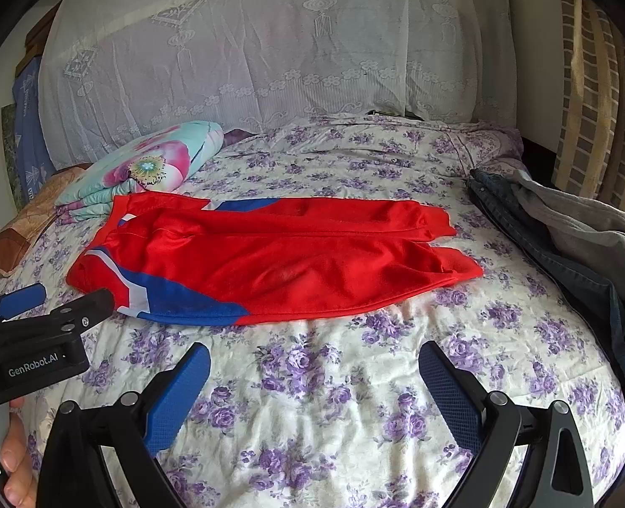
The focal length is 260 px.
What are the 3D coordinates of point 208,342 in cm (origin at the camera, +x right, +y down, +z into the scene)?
(-10.7, 8.9, 24.0)

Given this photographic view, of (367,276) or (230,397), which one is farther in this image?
(367,276)

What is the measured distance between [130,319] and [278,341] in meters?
0.196

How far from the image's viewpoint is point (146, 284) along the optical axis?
0.998 ft

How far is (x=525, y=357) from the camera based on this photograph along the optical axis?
0.629ft

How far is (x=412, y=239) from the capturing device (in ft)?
1.202

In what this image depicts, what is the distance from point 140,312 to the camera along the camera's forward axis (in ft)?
0.778

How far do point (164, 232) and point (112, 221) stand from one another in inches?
6.88

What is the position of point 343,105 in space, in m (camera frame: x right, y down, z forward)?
(0.090, -0.443, 0.679)

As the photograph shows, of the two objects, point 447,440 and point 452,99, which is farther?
point 452,99

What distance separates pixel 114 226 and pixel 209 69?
1.935 feet

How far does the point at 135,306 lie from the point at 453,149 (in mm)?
790

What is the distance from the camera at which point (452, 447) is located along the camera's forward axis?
140 millimetres

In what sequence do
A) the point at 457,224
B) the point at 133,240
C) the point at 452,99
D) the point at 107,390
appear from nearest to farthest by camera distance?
the point at 107,390 < the point at 133,240 < the point at 457,224 < the point at 452,99

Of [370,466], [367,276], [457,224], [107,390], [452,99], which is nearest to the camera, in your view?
[370,466]

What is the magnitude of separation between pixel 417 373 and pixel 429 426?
0.179 feet

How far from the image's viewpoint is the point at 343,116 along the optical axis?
678mm

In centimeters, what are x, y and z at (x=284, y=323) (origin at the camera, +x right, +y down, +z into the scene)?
(-2.8, 7.1, 25.6)

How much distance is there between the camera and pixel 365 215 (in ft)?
1.351

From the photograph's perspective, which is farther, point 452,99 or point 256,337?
point 452,99

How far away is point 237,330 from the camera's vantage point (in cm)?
25.1

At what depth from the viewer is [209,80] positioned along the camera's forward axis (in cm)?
65.4

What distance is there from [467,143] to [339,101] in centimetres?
39.2
